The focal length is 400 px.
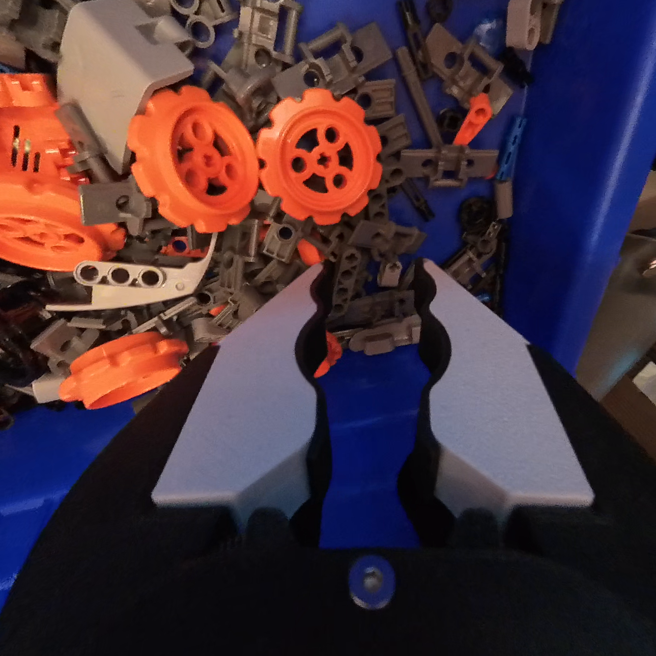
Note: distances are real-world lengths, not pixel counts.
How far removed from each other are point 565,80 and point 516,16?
25 mm

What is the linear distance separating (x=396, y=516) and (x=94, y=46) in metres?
0.163

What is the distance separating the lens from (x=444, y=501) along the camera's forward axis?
0.240 ft

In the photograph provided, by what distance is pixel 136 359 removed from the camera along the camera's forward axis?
13.6cm

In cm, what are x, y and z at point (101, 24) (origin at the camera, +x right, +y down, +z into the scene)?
(-5.3, -7.3, 9.9)

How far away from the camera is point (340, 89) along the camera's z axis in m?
0.120

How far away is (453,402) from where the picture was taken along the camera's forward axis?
0.077m

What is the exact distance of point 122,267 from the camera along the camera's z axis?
0.131 metres

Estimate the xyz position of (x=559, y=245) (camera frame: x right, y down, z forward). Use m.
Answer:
(0.089, -0.031, 0.138)

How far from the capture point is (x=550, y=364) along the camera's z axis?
0.272 ft

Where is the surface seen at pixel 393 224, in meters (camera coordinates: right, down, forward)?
(0.026, -0.039, 0.145)

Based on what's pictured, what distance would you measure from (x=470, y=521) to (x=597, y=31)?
0.135 meters

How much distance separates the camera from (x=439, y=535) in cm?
12.8

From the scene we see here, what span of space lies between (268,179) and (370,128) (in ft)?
0.120

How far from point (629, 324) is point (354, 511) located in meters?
0.180

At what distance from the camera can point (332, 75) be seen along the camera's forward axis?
0.117 m

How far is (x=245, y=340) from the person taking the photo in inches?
3.86
